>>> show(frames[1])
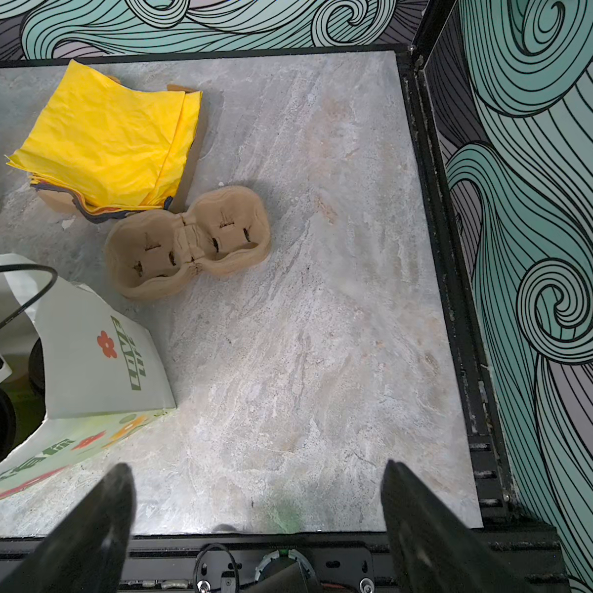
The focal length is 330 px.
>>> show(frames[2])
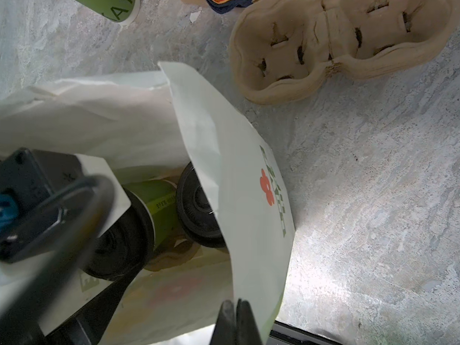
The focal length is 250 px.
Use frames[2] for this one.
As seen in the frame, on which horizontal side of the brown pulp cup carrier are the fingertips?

Left.

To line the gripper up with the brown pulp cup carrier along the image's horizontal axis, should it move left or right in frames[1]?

Left.

